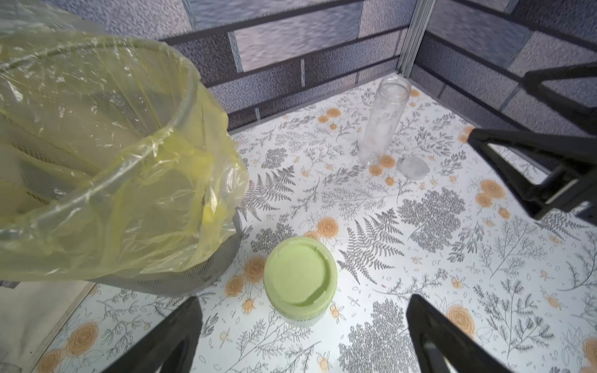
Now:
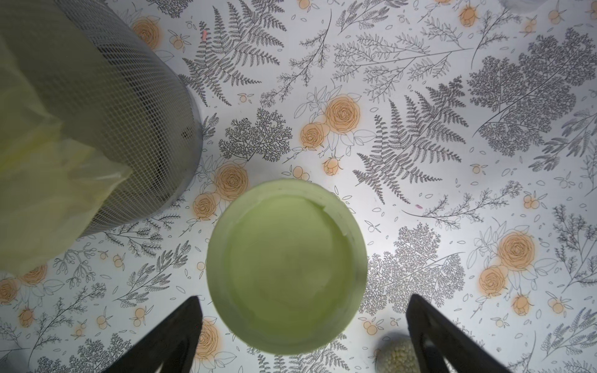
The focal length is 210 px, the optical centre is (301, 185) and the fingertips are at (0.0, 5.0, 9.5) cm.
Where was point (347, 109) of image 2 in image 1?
[330, 224]
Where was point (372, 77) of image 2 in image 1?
[343, 208]
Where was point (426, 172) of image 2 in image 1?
[384, 262]
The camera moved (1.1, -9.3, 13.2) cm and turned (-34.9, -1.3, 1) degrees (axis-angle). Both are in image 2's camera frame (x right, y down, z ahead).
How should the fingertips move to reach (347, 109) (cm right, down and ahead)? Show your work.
In image 1: (330, 224)
Lens distortion: small, but non-square pixels can throw off triangulation
Depth by eye: about 24.1 cm
Right of the camera: about 5.3 cm
Down from the camera: about -8.1 cm
Offset = (right, down, depth) - fingertips = (5.3, -8.1, 24.1) - (0.0, 5.0, 9.5) = (5.3, -13.1, 14.6) cm
Would closing now pinch that exact spot? no
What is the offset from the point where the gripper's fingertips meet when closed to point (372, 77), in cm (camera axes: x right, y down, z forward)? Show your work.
In image 1: (343, 208)
Lens distortion: small
Without the rotation = (343, 208) rotated by (34.9, 1.3, -1) degrees = (353, 69)
Disparity in x = 353 - 372 = -19 px
Pixels from centre = 353 - 301 = 52 px
Depth = (focal length * move right - pixels from centre * move ahead) / disparity = (210 * 1.1 - 52 * 13.2) / (-19) = (231 - 686.4) / (-19) = -455.4 / (-19) = 24.0 cm
Right of the camera: about 8.1 cm
Down from the camera: about -11.5 cm
Offset = (right, down, depth) - fingertips = (8.1, -11.5, 24.0) - (0.0, 5.0, 9.5) = (8.1, -16.5, 14.5) cm
Would closing now pinch that exact spot? no
